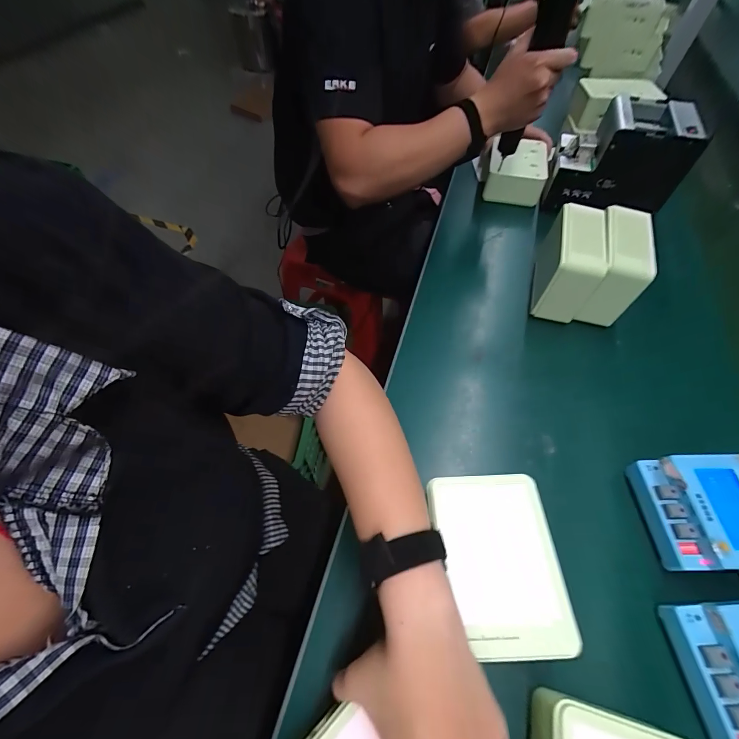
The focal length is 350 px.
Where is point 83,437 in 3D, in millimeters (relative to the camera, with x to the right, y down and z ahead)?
(-115, 27, 139)

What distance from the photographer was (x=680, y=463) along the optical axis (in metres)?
0.348

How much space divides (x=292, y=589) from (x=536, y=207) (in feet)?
2.574

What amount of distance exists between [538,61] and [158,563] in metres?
0.695

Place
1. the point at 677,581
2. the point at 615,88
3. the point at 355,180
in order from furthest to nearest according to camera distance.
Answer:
1. the point at 615,88
2. the point at 355,180
3. the point at 677,581

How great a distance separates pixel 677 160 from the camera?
550 millimetres

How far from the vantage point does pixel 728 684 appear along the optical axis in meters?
0.268

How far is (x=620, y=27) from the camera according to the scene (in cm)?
74.1

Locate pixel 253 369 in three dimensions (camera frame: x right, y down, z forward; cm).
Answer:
(-8.3, 0.0, 24.6)

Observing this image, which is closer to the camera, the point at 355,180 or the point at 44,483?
the point at 44,483

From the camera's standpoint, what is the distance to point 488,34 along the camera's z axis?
122.5 centimetres

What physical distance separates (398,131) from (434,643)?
613mm

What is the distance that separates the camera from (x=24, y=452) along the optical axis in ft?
0.424

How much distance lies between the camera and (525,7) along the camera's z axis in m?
1.133

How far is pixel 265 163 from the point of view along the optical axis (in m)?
0.792

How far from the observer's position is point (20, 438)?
0.416ft

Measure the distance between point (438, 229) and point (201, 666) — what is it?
74.6cm

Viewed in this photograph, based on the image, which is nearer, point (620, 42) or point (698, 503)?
point (698, 503)

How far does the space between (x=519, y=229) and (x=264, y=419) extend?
61.5 centimetres

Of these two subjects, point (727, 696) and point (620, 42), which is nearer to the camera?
point (727, 696)

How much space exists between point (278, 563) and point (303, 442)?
0.919 ft

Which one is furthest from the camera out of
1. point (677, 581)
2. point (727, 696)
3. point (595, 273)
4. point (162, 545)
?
point (595, 273)

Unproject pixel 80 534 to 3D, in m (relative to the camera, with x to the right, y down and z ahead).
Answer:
(-0.115, 0.066, 0.138)
